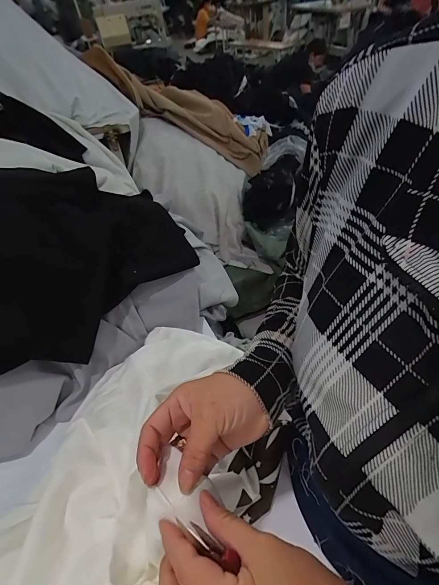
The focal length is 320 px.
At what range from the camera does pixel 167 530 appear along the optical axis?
22.5 cm

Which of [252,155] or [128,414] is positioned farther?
[252,155]

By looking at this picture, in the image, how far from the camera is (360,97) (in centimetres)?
21.6

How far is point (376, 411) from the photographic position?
0.209 metres

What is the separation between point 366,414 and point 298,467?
20.7cm

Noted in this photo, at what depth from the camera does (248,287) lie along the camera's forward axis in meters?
1.346

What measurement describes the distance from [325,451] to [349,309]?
10.1 centimetres

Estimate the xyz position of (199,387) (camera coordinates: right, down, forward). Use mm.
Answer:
(-17, 81, 276)

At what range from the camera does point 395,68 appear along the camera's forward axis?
0.202 meters

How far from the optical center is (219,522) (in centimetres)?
22.2

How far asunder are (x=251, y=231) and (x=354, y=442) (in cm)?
121.5

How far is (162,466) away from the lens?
268 mm

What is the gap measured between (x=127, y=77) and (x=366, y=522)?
163.8 centimetres

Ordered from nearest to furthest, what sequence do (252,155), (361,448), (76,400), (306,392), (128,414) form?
(361,448) < (306,392) < (128,414) < (76,400) < (252,155)

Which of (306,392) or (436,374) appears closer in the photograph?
(436,374)

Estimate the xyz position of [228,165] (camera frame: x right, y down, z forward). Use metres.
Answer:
(0.040, -0.587, 1.490)

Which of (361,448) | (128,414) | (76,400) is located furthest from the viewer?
(76,400)

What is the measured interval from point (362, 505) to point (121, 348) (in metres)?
0.424

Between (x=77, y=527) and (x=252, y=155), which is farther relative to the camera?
(x=252, y=155)

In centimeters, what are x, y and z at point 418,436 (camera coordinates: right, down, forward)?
(11.8, 8.5, 19.2)

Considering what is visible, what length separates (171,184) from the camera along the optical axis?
134.1 cm

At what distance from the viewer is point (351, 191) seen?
0.766 ft

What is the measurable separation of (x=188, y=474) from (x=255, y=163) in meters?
1.516
